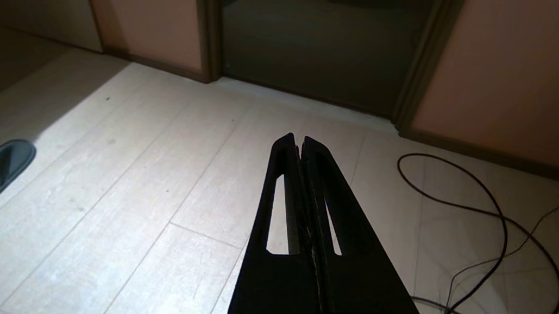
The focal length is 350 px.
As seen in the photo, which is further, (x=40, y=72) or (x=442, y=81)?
(x=40, y=72)

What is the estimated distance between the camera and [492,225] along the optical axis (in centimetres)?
94.4

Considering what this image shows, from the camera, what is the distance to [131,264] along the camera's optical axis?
77.9 centimetres

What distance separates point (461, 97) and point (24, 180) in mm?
1233

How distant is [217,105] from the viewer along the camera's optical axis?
1.207 meters

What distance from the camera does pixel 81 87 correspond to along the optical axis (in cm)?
120.9

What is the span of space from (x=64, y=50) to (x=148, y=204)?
86.7cm

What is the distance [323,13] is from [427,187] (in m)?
0.593

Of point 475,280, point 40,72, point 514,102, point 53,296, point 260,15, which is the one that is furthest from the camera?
point 40,72

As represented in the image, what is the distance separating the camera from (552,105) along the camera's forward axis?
0.956m

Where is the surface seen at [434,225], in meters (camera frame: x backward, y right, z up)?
(-0.931, 0.409, -0.181)

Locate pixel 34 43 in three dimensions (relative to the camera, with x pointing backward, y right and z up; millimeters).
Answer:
(-1369, -976, 452)

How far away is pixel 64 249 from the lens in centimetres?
79.1

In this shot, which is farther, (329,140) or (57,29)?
(57,29)

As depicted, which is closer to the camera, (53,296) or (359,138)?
(53,296)

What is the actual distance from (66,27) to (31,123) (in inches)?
18.92

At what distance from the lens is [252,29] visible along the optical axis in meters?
1.150

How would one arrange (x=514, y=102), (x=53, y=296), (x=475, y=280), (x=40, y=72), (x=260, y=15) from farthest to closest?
(x=40, y=72) → (x=260, y=15) → (x=514, y=102) → (x=475, y=280) → (x=53, y=296)

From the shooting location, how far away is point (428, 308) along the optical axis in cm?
77.3

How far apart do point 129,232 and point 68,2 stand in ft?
3.067

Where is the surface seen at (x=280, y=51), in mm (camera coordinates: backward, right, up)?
(-1175, 3, 354)

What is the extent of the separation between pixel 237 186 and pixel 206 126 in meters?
0.267

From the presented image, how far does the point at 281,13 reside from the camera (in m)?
1.083
